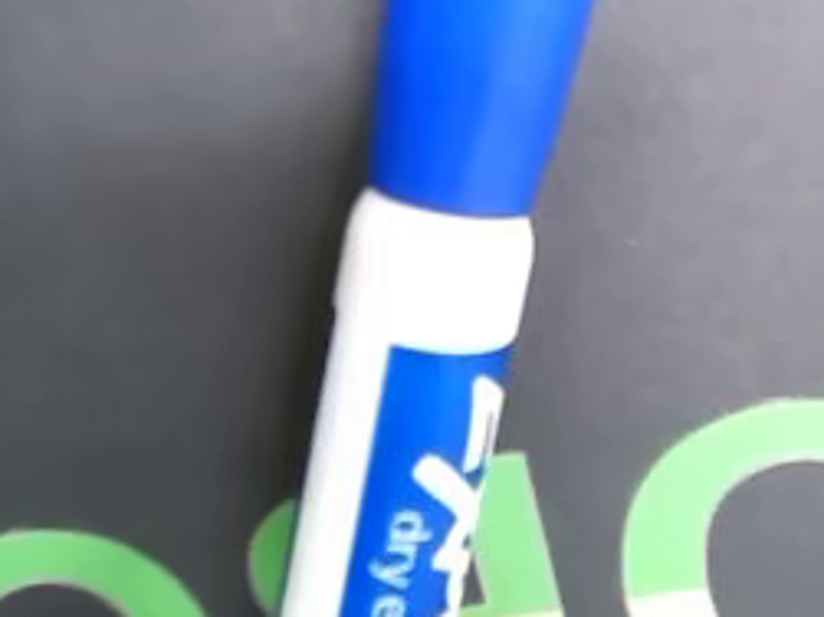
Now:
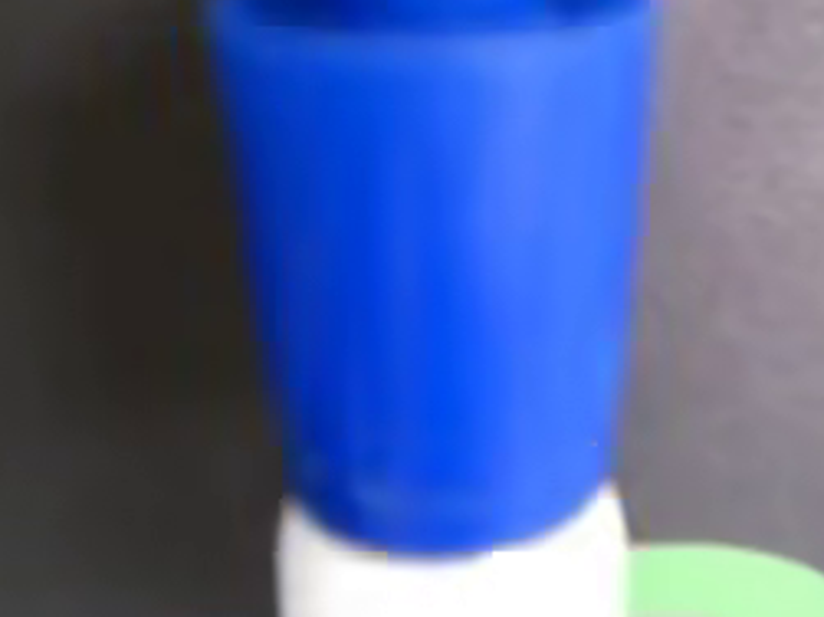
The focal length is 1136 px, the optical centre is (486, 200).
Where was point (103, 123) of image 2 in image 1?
hidden
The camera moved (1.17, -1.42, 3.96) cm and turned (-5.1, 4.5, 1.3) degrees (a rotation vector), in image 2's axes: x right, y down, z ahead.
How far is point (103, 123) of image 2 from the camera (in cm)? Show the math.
In image 1: hidden, so can't triangulate
Depth ≈ 6.5 cm
